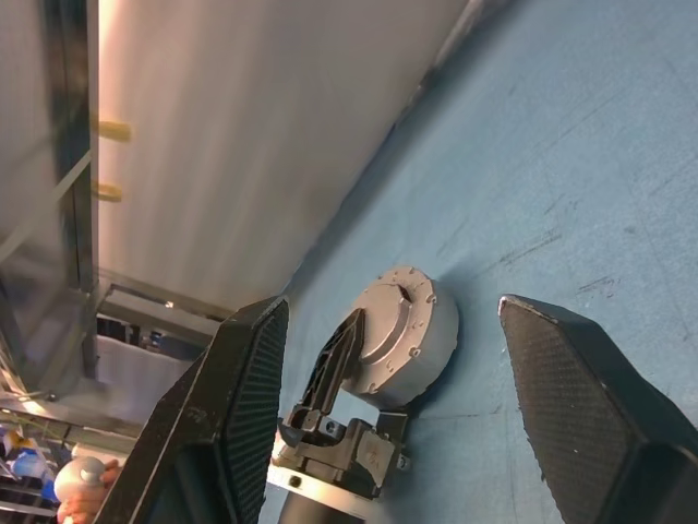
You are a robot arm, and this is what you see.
Which one's nearer, the spot at (135, 92) or the spot at (545, 72)?
(A) the spot at (545, 72)
(B) the spot at (135, 92)
-> A
I need the actual distance from the lid seen at (395, 316) to the spot at (337, 474), not the on-screen one.
(A) 0.200m
(B) 0.098m
-> B
What distance separates the lid seen at (395, 316) from the camera?
(A) 0.576m
(B) 0.273m
-> B
Work out how far the spot at (578, 333) is from the camera's viewpoint.
(A) 0.147m
(B) 0.038m
(C) 0.075m
-> C
Judge whether the spot at (425, 471) lies more than 0.2m away from the camera.
(A) Yes
(B) No
-> A
dist the spot at (653, 119) to the spot at (578, 333)?
(A) 0.329m
(B) 0.177m
(C) 0.610m
(D) 0.095m
-> B
Please tell me whether the spot at (337, 474) or the spot at (653, 119) is farther from the camera.
(A) the spot at (337, 474)
(B) the spot at (653, 119)
-> A
Tell me the distance between the camera and the spot at (527, 357).
(A) 0.092m
(B) 0.060m
(C) 0.139m
(D) 0.212m
-> A
